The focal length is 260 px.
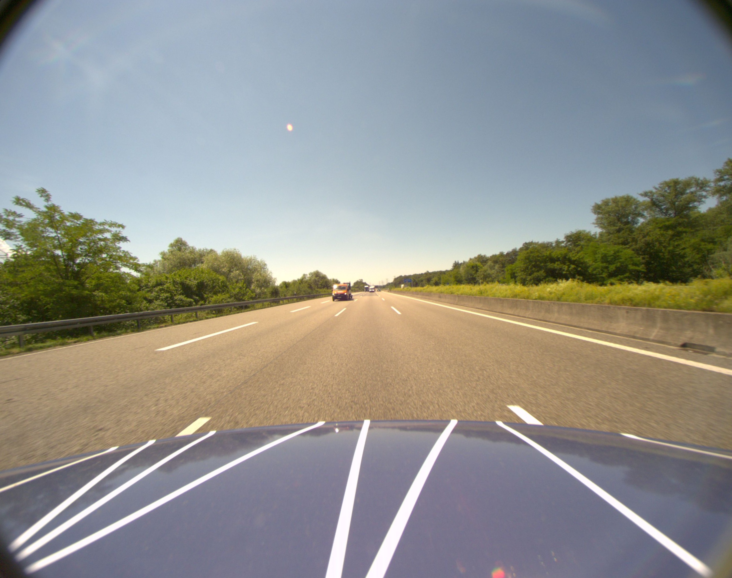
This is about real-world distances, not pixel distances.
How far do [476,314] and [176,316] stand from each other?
18.6 meters

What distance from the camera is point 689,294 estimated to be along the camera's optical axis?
6.95m

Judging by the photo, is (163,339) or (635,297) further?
(163,339)

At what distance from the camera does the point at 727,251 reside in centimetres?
4335

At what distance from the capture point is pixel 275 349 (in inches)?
289

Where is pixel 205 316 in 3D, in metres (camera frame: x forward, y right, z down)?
(19.06, -12.00, 1.84)

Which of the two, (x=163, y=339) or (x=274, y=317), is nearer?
(x=163, y=339)

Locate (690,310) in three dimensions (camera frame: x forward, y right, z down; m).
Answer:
(5.87, 7.39, 0.42)

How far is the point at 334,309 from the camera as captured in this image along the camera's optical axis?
21465 millimetres

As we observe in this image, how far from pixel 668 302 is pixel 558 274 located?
172ft

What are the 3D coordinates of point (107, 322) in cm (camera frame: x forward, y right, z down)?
(1024, -1035, 121)

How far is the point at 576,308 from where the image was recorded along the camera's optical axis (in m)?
8.95

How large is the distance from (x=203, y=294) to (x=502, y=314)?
21944 mm

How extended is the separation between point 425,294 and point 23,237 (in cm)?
3177

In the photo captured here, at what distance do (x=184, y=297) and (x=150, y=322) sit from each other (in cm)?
481

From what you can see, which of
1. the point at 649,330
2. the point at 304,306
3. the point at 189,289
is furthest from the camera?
the point at 304,306

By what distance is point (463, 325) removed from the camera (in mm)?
10558

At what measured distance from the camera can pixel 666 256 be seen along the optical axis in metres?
55.4

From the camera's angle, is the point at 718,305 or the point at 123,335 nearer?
the point at 718,305

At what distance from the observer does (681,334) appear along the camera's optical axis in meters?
5.89

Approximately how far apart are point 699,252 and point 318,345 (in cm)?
9033

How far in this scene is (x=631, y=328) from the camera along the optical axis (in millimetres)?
7004

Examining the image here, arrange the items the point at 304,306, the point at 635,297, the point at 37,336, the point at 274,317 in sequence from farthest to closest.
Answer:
1. the point at 304,306
2. the point at 274,317
3. the point at 37,336
4. the point at 635,297
